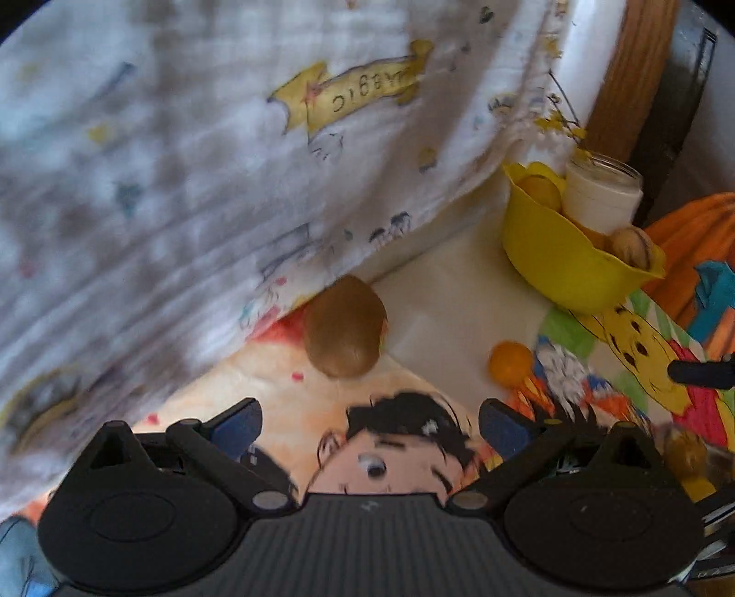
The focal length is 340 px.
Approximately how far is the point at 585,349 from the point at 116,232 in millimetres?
361

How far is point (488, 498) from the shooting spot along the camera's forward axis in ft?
0.197

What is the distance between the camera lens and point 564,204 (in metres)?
0.290

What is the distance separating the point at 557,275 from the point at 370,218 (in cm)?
20.2

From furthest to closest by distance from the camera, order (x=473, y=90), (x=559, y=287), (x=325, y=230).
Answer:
(x=559, y=287) > (x=473, y=90) > (x=325, y=230)

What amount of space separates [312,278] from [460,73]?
0.158 metres

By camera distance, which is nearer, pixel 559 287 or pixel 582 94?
pixel 559 287

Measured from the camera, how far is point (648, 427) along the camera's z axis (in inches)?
9.20

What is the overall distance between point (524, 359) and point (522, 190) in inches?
6.27

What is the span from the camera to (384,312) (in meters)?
0.211

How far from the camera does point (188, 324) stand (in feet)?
0.343

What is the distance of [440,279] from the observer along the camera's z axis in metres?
0.312

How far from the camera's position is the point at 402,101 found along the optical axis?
0.110 m

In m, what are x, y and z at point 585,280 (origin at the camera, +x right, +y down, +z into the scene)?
(0.201, -0.035, 0.270)

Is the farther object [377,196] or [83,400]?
[377,196]

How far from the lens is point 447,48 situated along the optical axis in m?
0.106

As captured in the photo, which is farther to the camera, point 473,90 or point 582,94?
point 582,94

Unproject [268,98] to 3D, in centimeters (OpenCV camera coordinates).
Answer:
(-2.5, -5.5, 7.0)

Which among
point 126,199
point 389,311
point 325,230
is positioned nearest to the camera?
point 126,199

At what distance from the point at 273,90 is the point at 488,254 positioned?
33.4 centimetres

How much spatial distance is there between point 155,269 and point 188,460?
5.1 centimetres

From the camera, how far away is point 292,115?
0.080 m

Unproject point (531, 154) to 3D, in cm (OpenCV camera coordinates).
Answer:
(20.5, -20.7, 36.1)
